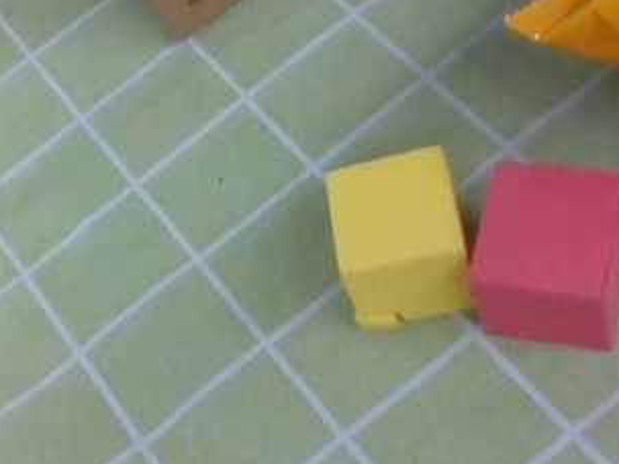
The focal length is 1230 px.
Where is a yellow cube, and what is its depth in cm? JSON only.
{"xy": [395, 213], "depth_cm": 34.5}
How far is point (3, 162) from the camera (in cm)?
44.5
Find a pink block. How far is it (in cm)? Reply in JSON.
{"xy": [550, 260], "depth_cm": 32.2}
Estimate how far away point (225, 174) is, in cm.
41.2
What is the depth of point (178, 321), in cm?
38.8
